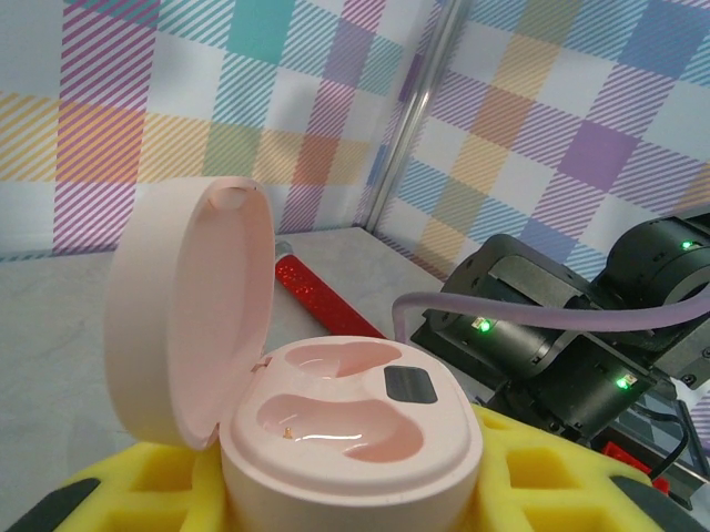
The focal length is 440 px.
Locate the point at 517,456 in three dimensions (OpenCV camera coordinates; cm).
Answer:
(2.6, 2.9, 6.7)

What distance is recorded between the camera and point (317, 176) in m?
0.779

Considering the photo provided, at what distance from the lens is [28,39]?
0.390 metres

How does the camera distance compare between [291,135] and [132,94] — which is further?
[291,135]

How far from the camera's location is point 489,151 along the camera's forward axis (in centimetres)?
79.5

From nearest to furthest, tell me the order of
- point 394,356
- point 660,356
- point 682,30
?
point 394,356, point 660,356, point 682,30

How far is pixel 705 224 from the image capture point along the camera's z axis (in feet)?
0.768

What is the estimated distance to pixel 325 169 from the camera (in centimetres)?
78.4

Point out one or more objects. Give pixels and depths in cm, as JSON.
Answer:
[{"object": "pink charging case", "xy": [355, 443], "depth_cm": 6.4}]

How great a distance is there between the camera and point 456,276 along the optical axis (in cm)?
27.1

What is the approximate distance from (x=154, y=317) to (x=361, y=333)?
45.4 cm

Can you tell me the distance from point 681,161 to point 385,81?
47.9cm

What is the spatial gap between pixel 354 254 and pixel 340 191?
0.483 ft

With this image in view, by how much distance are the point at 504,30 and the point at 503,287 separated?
69.1 cm

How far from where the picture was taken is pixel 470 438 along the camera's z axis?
0.207 ft

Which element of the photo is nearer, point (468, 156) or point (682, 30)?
point (682, 30)

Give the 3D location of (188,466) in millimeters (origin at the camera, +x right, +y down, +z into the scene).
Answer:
(-25, 31, 68)

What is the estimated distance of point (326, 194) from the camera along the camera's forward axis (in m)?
0.824
